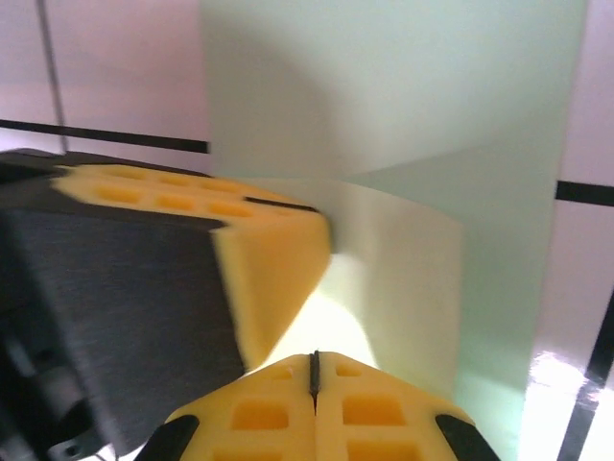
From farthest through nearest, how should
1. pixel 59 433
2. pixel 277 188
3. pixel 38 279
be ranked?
1. pixel 277 188
2. pixel 59 433
3. pixel 38 279

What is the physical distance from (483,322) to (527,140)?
0.144 feet

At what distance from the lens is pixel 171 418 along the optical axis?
6.4cm

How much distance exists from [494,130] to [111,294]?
84 mm

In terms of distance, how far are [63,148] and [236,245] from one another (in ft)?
0.46

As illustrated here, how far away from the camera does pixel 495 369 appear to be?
0.10m

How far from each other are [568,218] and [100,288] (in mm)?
93

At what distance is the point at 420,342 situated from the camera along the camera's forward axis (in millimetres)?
103

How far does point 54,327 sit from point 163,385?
0.02 metres

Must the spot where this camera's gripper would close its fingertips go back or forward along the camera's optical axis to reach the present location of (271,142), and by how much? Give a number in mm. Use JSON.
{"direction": "forward", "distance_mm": 18}

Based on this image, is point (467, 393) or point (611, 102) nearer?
point (611, 102)

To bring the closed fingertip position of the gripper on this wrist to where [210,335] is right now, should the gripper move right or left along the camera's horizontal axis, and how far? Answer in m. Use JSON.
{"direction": "left", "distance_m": 0.022}

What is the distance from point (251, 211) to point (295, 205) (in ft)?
0.06

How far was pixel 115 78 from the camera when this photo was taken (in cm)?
13.7

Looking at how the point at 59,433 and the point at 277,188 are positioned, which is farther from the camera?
the point at 277,188

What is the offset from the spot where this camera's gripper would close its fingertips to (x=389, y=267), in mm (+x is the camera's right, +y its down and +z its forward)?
(20, -26, 9)

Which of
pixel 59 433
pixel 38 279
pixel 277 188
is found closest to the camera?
pixel 38 279

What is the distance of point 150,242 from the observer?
6.7cm

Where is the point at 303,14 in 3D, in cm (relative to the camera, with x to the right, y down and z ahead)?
(-0.1, -5.6, 9.5)

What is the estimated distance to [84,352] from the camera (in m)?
0.07

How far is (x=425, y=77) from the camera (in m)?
0.09

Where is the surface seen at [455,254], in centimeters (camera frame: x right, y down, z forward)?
(3.6, 0.5, 9.2)

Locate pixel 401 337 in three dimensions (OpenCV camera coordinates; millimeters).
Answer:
(27, 29, 106)

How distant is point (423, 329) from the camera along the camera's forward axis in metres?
0.10

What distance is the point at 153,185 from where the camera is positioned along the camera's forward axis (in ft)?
0.30

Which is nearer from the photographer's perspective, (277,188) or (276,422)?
(276,422)

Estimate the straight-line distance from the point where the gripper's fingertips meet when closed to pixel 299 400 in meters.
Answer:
0.03
